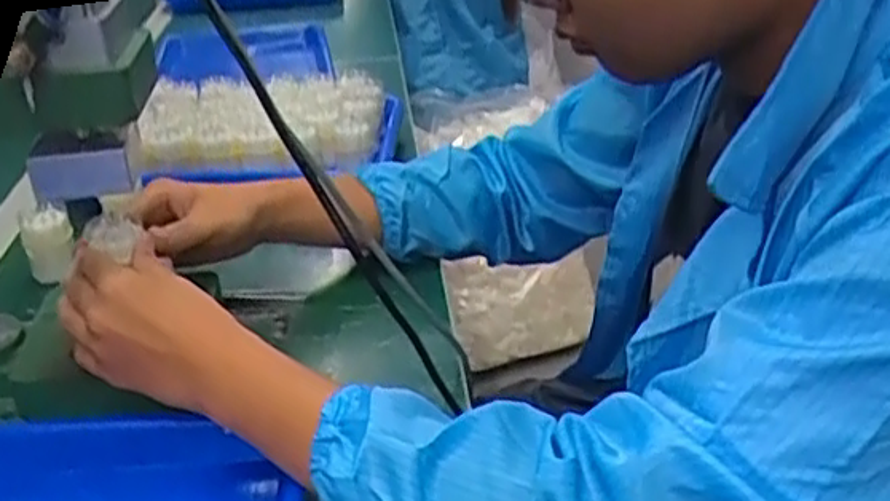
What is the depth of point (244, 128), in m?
0.978
